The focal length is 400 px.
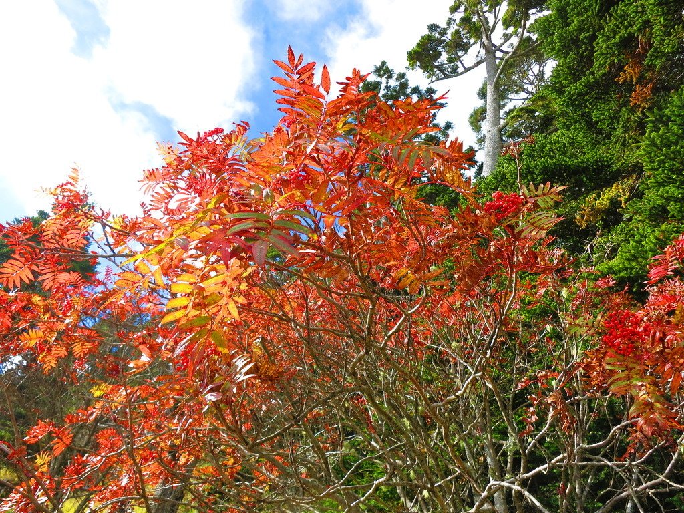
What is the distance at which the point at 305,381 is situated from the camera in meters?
2.69

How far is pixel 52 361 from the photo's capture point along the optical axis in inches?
155

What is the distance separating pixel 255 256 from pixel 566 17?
9.07m

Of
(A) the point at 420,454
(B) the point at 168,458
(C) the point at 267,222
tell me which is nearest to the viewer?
(C) the point at 267,222

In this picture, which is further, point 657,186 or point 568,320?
point 657,186

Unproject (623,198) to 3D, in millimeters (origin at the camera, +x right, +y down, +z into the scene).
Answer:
(4626, -949, 6500)

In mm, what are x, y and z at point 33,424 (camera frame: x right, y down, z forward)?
(-5601, 3052, 7188)

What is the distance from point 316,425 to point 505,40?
13.7 metres

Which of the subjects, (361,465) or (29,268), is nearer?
(29,268)

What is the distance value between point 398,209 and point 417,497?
2.58m

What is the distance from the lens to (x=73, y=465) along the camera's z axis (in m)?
4.30

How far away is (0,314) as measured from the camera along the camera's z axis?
3.30 metres

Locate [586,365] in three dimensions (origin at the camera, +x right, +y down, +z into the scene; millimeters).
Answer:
(1944, 870, 3150)

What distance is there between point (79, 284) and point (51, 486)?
1813mm

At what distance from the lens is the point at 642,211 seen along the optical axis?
17.4 ft

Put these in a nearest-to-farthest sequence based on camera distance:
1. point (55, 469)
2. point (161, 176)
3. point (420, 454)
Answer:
point (161, 176) < point (420, 454) < point (55, 469)

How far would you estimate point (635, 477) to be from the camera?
3857 mm

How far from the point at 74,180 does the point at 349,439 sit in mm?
4689

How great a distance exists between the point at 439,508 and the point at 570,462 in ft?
3.33

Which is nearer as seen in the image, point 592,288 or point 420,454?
point 420,454

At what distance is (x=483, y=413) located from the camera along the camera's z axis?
4.79m

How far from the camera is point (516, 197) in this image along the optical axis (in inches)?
79.8

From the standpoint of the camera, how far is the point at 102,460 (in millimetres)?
3477
